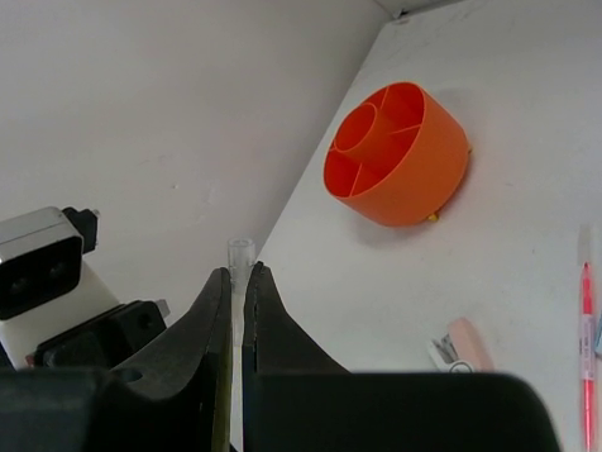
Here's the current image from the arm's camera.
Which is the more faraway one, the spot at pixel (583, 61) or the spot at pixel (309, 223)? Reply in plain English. I think the spot at pixel (309, 223).
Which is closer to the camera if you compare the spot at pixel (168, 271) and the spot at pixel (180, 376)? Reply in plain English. The spot at pixel (180, 376) is closest.
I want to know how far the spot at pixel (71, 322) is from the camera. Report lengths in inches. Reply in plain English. Looks like 9.4 inches.
